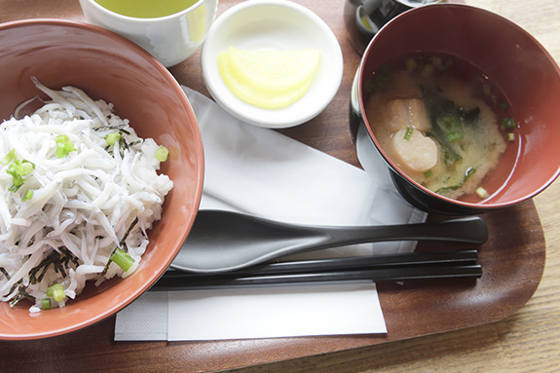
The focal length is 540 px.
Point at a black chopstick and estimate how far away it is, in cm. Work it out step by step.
Position in the image: (331, 274)
Endpoints: (153, 288), (477, 265)
Apparent span = sqrt((477 - 153)^2 + (288 - 265)^2) = 325 px
Actual span ≈ 18.4 cm
Depth = focal length * actual span / apparent span = 540 * 18.4 / 325 = 30.6 cm
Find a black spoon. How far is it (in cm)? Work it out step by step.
Position in the image: (285, 240)
Endpoints: (183, 245), (487, 228)
Apparent span = sqrt((487 - 183)^2 + (245 - 228)^2) = 304 px
Actual span ≈ 17.2 cm
Depth = focal length * actual span / apparent span = 540 * 17.2 / 304 = 30.6 cm
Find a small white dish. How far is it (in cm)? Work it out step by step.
Position in the image: (273, 37)
Endpoints: (209, 29), (339, 85)
Apparent span = sqrt((339 - 209)^2 + (85 - 29)^2) = 142 px
Actual span ≈ 8.8 cm
Depth = focal length * actual span / apparent span = 540 * 8.8 / 142 = 33.5 cm
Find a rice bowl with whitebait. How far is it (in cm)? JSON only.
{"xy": [53, 201], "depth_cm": 26.2}
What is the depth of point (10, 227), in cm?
25.6
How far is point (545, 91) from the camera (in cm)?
29.8
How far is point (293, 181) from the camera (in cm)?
32.5
